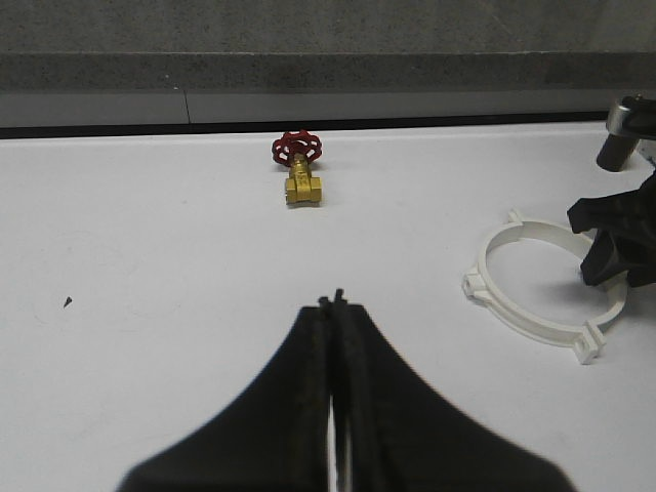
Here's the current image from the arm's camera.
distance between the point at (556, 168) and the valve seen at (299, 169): 0.291 m.
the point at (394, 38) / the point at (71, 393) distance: 0.440 m.
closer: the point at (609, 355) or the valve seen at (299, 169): The point at (609, 355).
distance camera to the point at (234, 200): 0.499 m.
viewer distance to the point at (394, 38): 0.536 m.
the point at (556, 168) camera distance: 0.567 m.
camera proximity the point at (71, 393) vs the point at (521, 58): The point at (71, 393).
